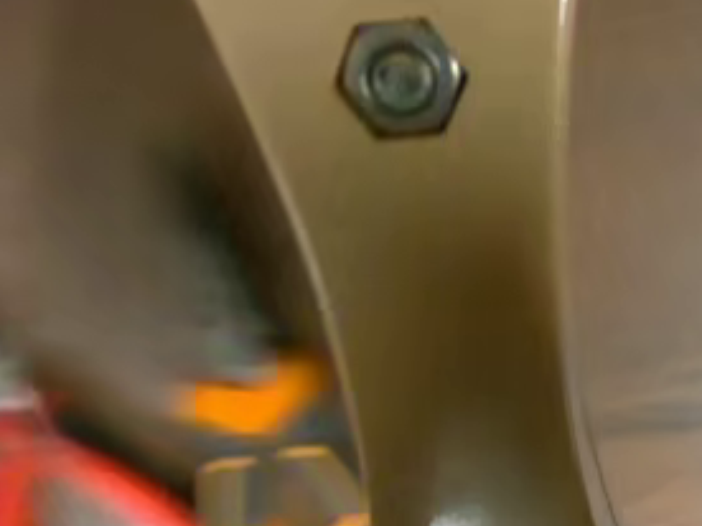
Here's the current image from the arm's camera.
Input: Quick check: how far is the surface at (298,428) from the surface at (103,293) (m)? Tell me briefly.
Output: The surface at (298,428) and the surface at (103,293) are 0.059 m apart.
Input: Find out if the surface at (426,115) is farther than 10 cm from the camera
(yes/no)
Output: no
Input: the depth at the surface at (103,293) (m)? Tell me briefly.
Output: The distance from the camera to the surface at (103,293) is 0.220 m.
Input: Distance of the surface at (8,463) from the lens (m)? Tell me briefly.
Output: In camera coordinates, the surface at (8,463) has a depth of 0.246 m.
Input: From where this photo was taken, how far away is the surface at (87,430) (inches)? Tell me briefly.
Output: The surface at (87,430) is at a depth of 9.3 in.
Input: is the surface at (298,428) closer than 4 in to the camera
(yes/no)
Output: no
